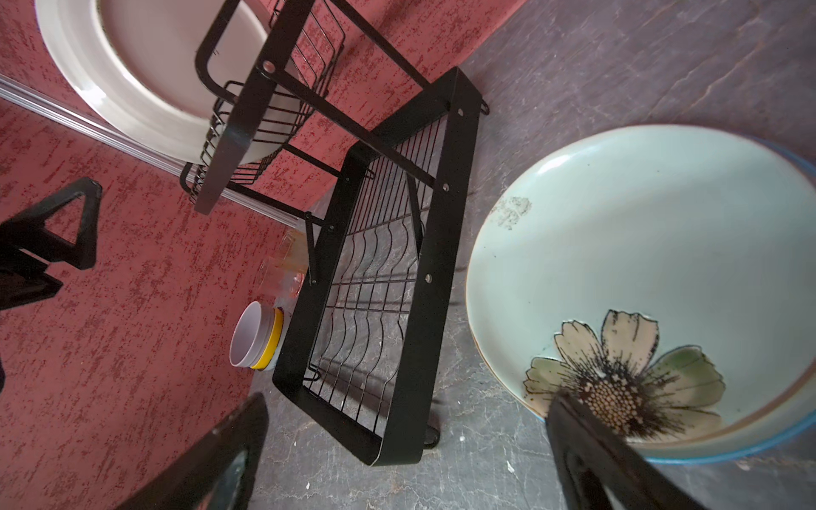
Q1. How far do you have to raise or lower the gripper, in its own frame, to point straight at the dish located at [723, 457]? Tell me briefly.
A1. It's 5.2 cm down.

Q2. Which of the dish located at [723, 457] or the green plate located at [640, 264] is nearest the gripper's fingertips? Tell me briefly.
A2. Looks like the dish.

